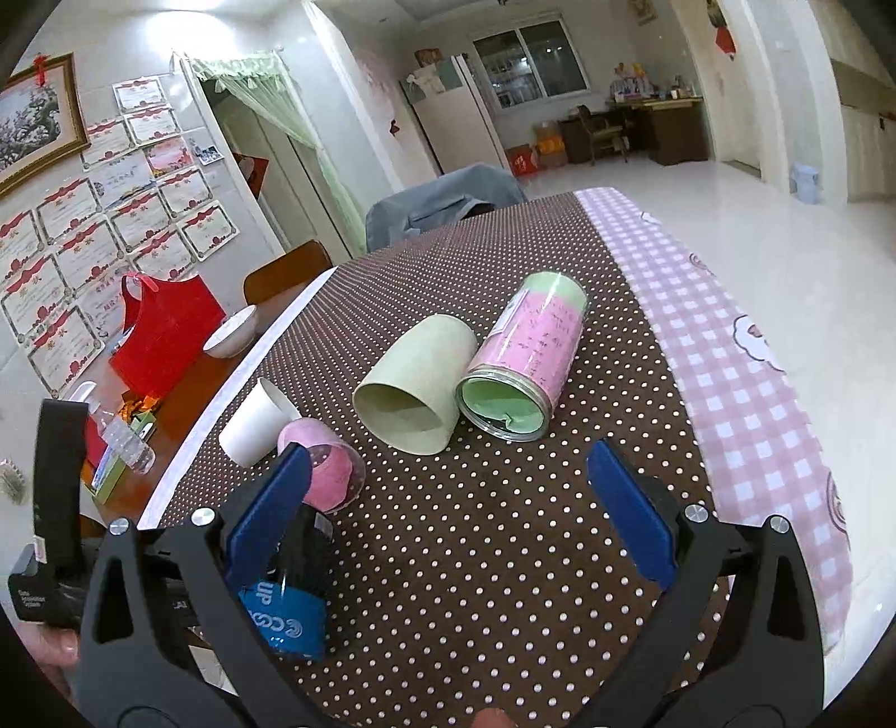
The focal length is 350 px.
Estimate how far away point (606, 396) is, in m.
0.239
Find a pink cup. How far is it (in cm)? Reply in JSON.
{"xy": [331, 465], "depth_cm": 24.4}
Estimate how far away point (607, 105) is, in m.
3.551
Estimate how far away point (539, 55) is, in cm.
333.9
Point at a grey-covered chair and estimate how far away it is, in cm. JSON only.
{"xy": [443, 196], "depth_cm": 95.9}
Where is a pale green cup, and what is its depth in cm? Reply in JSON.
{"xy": [418, 387], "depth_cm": 22.6}
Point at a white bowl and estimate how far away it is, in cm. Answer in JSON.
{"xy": [233, 334], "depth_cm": 64.8}
